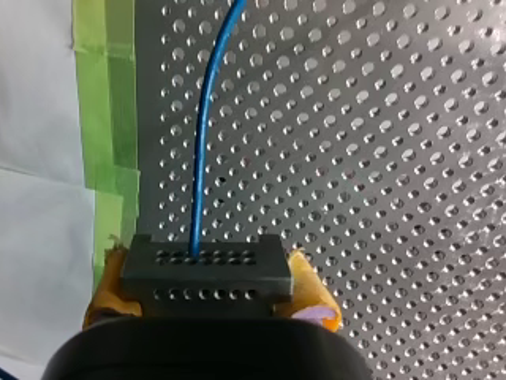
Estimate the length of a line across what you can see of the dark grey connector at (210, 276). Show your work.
Physical size: about 4.1 cm
Opposite edges: (122, 276), (290, 276)
Apparent size = 290 - 122 = 168 px
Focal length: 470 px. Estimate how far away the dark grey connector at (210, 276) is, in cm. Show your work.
Depth = focal length * physical size / apparent size = 470 * 4.1 / 168 = 11.5 cm
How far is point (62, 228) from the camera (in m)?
0.46
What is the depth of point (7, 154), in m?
0.44
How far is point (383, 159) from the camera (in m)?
0.36
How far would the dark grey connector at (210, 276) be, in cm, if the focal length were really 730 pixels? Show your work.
Depth = focal length * physical size / apparent size = 730 * 4.1 / 168 = 17.8 cm
